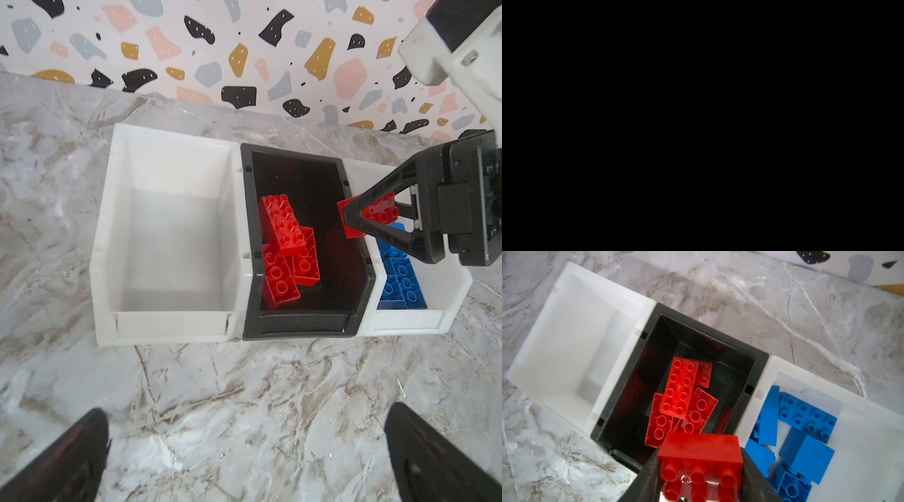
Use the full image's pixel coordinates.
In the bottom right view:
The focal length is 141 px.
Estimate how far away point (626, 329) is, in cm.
22.7
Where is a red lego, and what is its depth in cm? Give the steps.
Location: (700, 447)
Edges: (659, 465), (742, 465)
Apparent size = 742 - 659 = 83 px
Real size ≈ 4.7 cm
Depth = focal length × real size / apparent size = 141 × 4.7 / 83 = 8.0 cm
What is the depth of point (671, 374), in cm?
16.7
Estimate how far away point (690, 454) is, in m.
0.08
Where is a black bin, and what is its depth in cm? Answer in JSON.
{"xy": [760, 360], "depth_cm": 12.4}
